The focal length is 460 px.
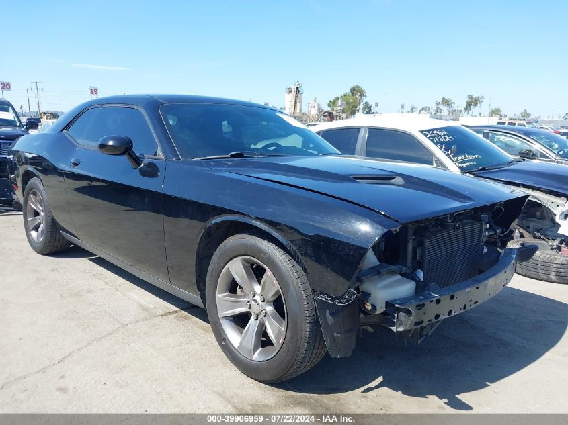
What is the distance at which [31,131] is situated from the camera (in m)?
14.0

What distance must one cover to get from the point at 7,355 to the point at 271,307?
176 cm

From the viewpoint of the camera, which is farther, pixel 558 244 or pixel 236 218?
pixel 558 244

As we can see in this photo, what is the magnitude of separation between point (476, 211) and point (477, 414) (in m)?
1.12

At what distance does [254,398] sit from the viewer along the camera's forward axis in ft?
8.20

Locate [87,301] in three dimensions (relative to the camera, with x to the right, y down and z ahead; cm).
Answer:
(-163, 73, 378)

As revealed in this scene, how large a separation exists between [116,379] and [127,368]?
0.12m

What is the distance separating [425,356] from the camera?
10.0ft

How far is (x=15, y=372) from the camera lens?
2.70m

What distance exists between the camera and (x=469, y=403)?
254 cm

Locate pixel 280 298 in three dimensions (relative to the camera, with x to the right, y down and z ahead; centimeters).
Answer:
(-2, 49, 259)

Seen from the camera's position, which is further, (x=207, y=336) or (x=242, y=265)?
(x=207, y=336)

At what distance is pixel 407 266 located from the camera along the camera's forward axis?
2.38 metres

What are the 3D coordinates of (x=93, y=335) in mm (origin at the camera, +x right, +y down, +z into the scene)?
(-1327, 858, 3184)

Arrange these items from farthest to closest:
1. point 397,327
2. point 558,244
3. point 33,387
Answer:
point 558,244 > point 33,387 > point 397,327

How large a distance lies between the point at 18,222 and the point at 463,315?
634 centimetres

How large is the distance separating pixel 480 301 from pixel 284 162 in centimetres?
148

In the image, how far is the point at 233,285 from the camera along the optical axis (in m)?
2.75

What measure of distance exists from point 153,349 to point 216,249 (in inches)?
32.0

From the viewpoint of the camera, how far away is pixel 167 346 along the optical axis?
305 cm

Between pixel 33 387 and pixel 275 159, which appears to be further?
pixel 275 159

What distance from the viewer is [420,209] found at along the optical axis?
2.30m

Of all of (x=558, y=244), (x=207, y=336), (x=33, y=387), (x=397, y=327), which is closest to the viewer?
(x=397, y=327)
